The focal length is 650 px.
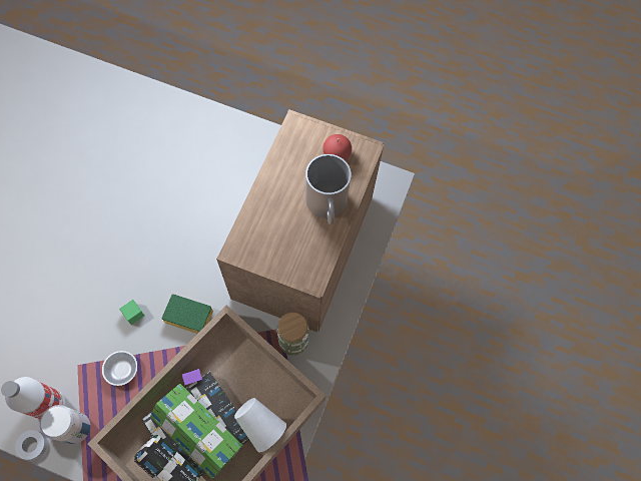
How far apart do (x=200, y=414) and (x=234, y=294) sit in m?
0.276

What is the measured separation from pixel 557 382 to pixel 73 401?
5.359 feet

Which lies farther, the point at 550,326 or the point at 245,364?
the point at 550,326

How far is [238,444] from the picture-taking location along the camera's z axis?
4.446 ft

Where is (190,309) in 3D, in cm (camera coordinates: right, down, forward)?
(-29.7, 15.7, 148.8)

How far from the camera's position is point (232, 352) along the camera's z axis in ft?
4.882

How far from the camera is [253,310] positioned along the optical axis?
1531 millimetres

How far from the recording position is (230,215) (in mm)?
1621

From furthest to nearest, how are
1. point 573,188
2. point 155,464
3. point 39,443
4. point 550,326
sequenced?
point 573,188 → point 550,326 → point 39,443 → point 155,464

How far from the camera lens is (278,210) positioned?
133.4 centimetres

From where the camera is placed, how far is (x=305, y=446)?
1416 millimetres

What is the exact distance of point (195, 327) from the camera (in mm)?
1472

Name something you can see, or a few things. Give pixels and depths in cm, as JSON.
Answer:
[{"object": "block", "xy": [131, 312], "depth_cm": 148.4}, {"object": "sponge", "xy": [186, 314], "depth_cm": 148.3}, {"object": "box", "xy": [195, 430], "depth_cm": 133.8}]

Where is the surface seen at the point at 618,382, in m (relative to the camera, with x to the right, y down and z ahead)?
(1.067, 0.507, 2.291)

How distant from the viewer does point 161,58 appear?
9.091 ft

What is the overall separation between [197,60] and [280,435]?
6.244 ft

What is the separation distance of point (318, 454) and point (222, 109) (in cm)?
118.4

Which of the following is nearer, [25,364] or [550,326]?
[25,364]
